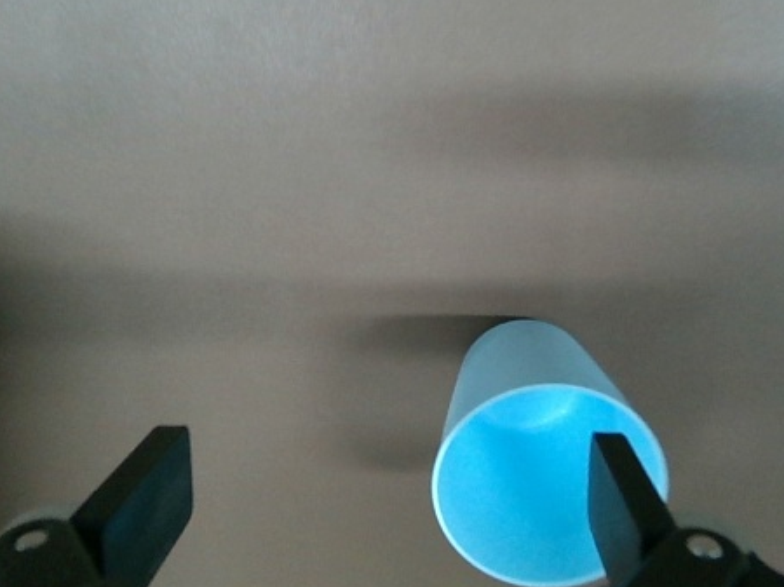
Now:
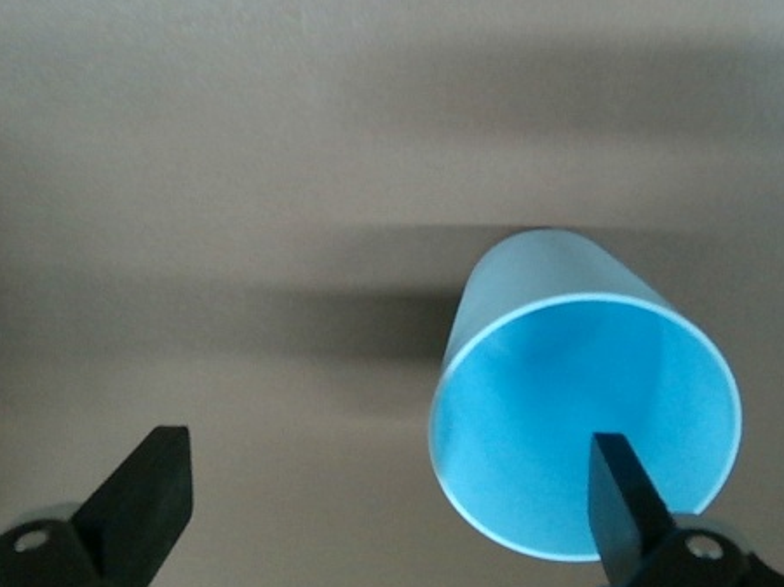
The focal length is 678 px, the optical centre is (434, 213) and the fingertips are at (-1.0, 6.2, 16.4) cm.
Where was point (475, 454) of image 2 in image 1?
[471, 501]
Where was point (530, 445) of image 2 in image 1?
[518, 496]
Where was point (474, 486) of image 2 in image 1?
[469, 528]
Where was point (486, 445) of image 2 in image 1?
[481, 494]
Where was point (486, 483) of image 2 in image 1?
[480, 525]
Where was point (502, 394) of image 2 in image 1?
[495, 454]
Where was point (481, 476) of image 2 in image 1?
[475, 519]
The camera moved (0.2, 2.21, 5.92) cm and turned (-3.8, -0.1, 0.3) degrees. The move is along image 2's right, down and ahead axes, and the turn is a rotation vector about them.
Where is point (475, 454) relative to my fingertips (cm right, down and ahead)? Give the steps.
Same point in image 1: (471, 501)
Lens distortion: small
Without the rotation = (471, 501) rotated by (3.8, 0.1, -0.3) degrees = (473, 449)
Parallax in y = 449 − 454 = -5 px, too small to triangulate
Estimated depth ≈ 19.6 cm
Right of the camera = (x − centre x) × depth ÷ focal length = (475 − 434) × 19.6 ÷ 678 = 1.2 cm
Down from the camera = (y − centre y) × depth ÷ focal length = (454 − 213) × 19.6 ÷ 678 = 7.0 cm
From the fingertips = (right, down, depth) − fingertips = (1.2, 7.0, 19.6) − (-1.0, 6.2, 16.4) = (2.2, 0.8, 3.2) cm
Between the fingers? no
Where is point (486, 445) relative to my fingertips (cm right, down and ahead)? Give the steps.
Same point in image 1: (481, 494)
Lens distortion: small
Without the rotation = (481, 494) rotated by (3.8, 0.1, -0.3) degrees = (482, 442)
Parallax in x = 482 − 486 = -4 px, too small to triangulate
Estimated depth ≈ 20.5 cm
Right of the camera = (x − centre x) × depth ÷ focal length = (486 − 434) × 20.5 ÷ 678 = 1.6 cm
Down from the camera = (y − centre y) × depth ÷ focal length = (445 − 213) × 20.5 ÷ 678 = 7.0 cm
From the fingertips = (right, down, depth) − fingertips = (1.6, 7.0, 20.5) − (-1.0, 6.2, 16.4) = (2.6, 0.8, 4.1) cm
Between the fingers? no
